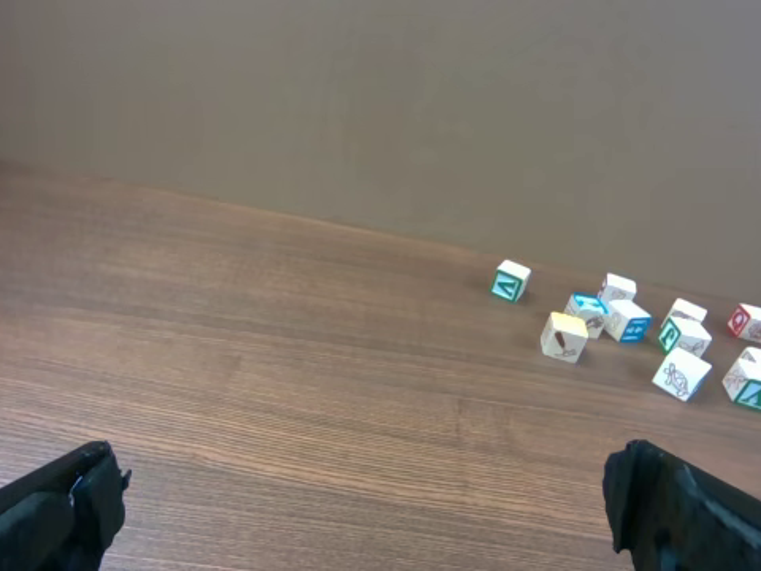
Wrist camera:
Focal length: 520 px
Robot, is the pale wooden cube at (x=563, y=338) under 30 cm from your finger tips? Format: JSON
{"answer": false}
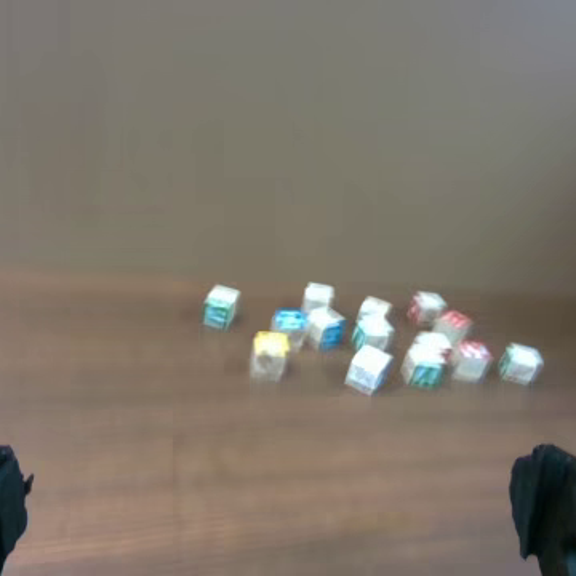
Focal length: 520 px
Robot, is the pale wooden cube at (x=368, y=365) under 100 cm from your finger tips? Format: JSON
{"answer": true}
